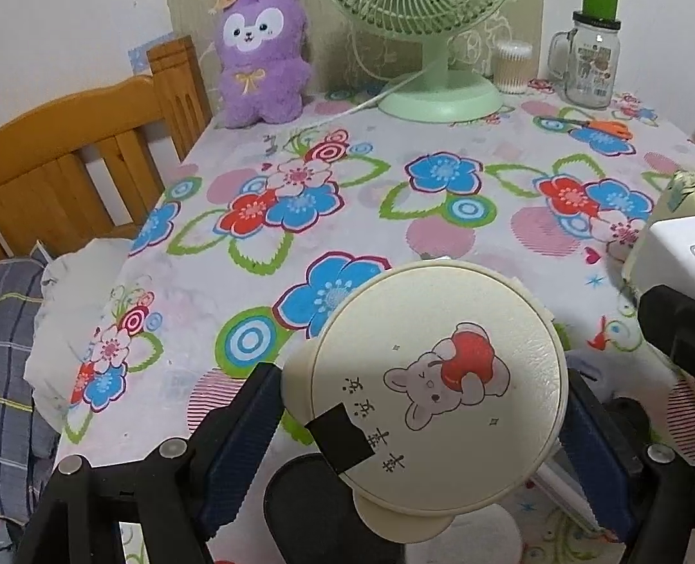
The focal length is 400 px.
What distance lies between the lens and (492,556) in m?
0.13

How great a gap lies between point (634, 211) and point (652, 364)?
0.17m

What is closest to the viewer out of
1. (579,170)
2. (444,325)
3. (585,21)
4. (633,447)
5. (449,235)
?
(633,447)

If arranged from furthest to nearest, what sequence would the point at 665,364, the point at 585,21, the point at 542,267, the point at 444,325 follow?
the point at 585,21, the point at 542,267, the point at 665,364, the point at 444,325

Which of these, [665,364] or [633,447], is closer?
[633,447]

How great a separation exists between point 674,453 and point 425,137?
42.1 centimetres

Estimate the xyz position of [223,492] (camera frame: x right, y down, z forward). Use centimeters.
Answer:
(-2.9, 4.7, 7.7)

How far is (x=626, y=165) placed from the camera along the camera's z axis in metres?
0.34

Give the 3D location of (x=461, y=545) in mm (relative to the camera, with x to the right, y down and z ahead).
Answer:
(43, 114, 137)

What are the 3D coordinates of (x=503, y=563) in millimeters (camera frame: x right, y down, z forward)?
(61, 124, 130)

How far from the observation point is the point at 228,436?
8.5cm

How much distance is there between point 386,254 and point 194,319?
0.15m

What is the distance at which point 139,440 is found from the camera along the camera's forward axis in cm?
21.4

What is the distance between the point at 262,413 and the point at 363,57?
23.07 inches

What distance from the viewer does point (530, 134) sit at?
0.40m

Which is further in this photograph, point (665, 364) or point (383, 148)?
point (383, 148)

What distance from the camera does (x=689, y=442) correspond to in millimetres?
148

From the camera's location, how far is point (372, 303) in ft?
0.38

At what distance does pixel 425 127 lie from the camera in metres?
0.44

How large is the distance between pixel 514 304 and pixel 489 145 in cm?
34.8

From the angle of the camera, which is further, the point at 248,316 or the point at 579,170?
the point at 579,170

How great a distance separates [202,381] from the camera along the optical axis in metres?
0.24

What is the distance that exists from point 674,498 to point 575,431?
3.9cm
